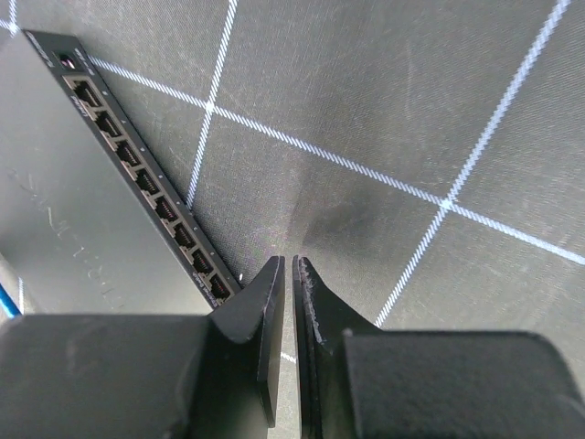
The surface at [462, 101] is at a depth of 12.3 cm.
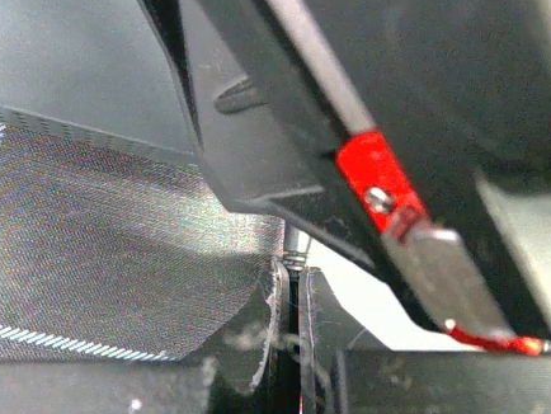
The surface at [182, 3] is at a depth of 7.8 cm.
